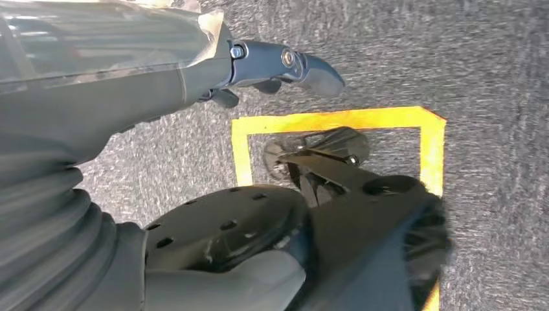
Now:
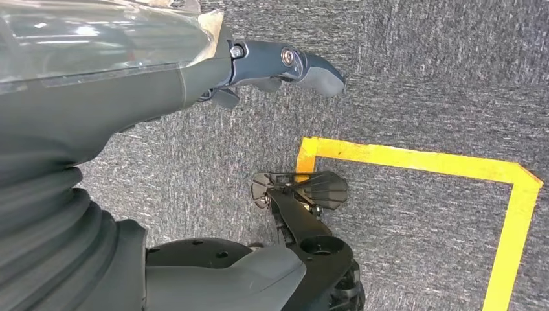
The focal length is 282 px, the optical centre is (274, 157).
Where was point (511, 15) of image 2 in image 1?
out of view
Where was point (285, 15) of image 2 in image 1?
out of view
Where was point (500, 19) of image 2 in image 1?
out of view
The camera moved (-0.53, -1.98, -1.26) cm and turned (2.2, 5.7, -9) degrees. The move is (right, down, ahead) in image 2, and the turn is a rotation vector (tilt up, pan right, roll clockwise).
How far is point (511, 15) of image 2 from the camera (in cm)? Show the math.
In image 1: out of view, so can't triangulate
Estimated depth ~ 41.4 cm
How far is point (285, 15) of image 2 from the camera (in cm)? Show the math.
In image 1: out of view, so can't triangulate
Estimated depth ~ 48.1 cm
